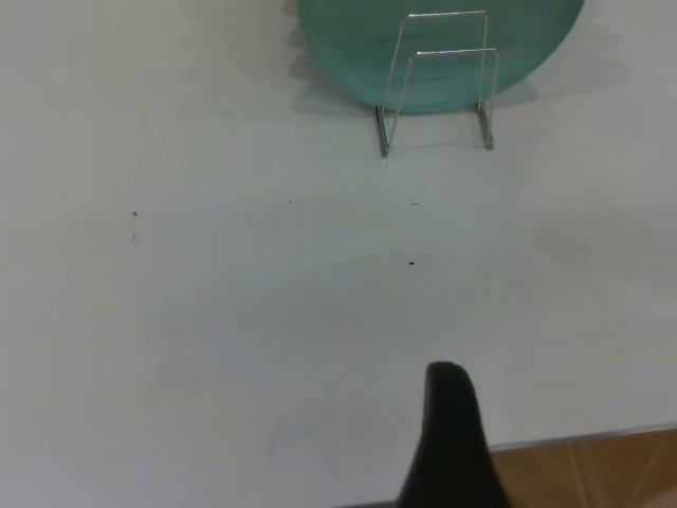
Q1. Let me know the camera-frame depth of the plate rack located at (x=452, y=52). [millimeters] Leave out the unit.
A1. 485

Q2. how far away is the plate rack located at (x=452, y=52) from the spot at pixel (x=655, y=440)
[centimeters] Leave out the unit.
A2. 30

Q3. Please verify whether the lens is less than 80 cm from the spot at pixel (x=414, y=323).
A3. Yes.

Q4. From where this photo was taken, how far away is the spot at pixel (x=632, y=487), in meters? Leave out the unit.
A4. 0.40

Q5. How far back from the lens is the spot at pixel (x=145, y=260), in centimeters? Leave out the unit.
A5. 48

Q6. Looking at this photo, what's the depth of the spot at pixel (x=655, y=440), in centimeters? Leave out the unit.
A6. 42

